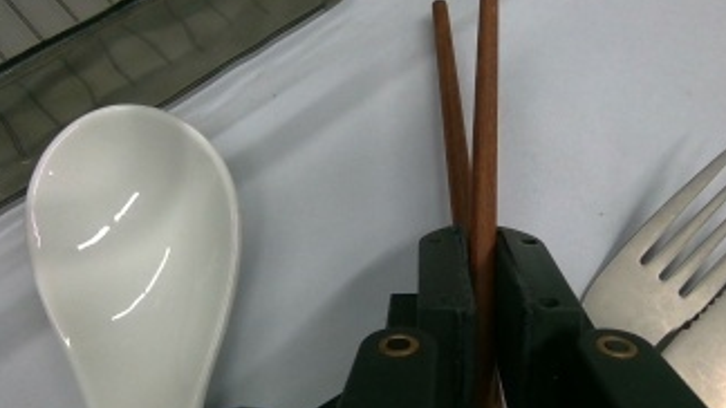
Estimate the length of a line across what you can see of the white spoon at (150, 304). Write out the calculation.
True span ≈ 3.7 cm
Opposite edges: (45, 310), (230, 300)
Span in the image = √((230 - 45)² + (310 - 300)²) = 185 px
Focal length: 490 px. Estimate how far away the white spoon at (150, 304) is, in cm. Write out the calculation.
Distance from the camera = focal length × true span / span in the image = 490 × 3.7 / 185 = 9.8 cm
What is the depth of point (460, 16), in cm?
14.6
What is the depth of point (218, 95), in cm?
13.0
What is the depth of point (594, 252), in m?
0.121
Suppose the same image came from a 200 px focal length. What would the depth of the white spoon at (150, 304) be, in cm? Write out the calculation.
Distance from the camera = focal length × true span / span in the image = 200 × 3.7 / 185 = 4.0 cm
